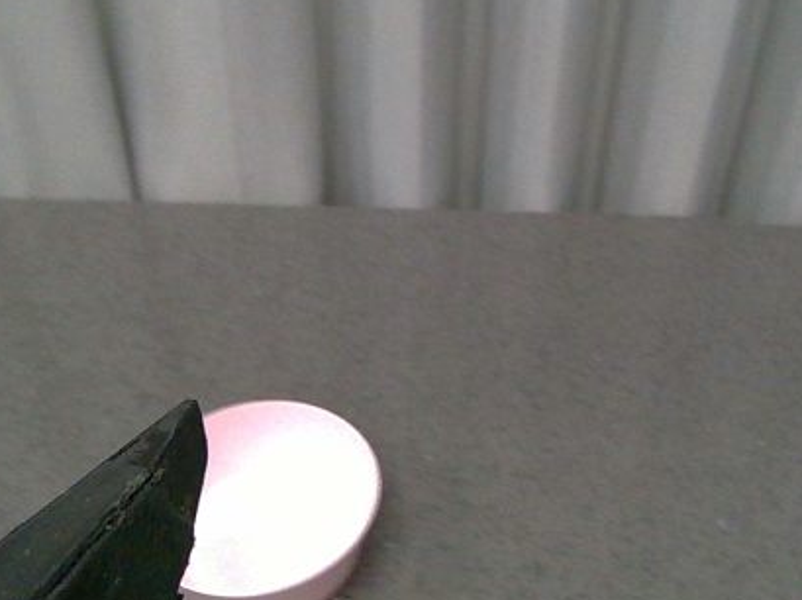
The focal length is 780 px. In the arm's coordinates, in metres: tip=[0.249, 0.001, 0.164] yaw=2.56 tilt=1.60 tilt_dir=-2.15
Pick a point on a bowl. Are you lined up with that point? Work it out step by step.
Bowl: at (281, 510)
Spot straight below the gripper: below the image
Gap right in the image ≈ -0.101 m
Gap up in the image ≈ 0.229 m
Image right, in the arm's axes = (cos(yaw), sin(yaw)) = (cos(2.56), sin(2.56)) = (-0.836, 0.549)
Image up, in the arm's axes = (-sin(yaw), cos(yaw)) = (-0.549, -0.836)
Move = gap right × image right + gap up × image up = -0.101 × (-0.836, 0.549) + 0.229 × (-0.549, -0.836) = (-0.041, -0.247) m
New position = tip + move = (0.249, 0.001) + (-0.041, -0.247) = (0.208, -0.246) m
Distance to move = √((-0.041)² + (-0.247)²) = 0.250 m
Lined up (within 0.02 m)? 0.250 ≥ 0.02, so no
